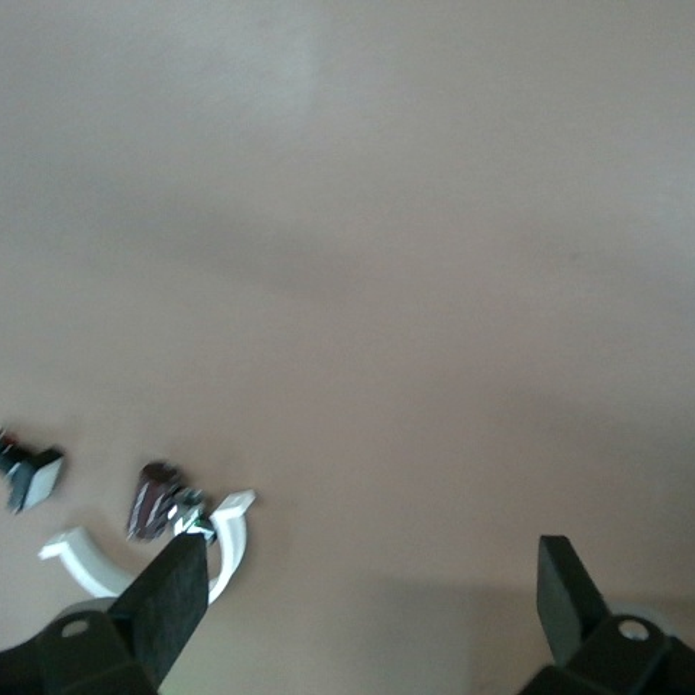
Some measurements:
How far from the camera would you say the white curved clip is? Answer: 47.7 centimetres
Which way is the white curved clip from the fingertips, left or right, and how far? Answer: left by 27.7 centimetres
